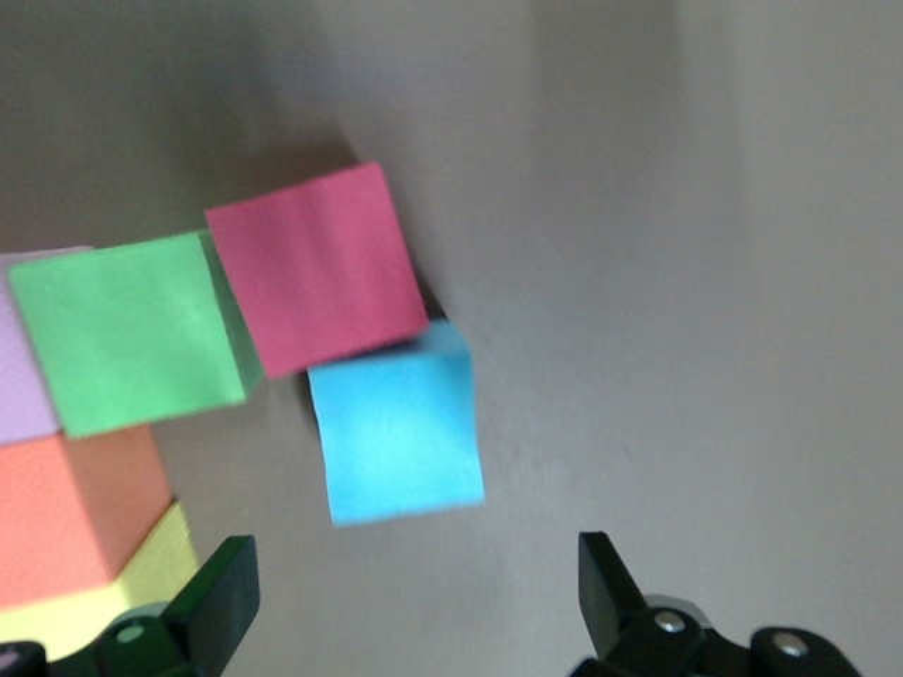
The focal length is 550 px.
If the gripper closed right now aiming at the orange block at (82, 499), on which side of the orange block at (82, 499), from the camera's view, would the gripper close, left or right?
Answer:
Right
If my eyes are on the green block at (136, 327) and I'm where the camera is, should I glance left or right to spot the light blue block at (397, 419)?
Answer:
Right
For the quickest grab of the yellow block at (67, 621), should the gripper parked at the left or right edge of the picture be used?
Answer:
Left
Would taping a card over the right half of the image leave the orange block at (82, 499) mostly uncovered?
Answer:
Yes
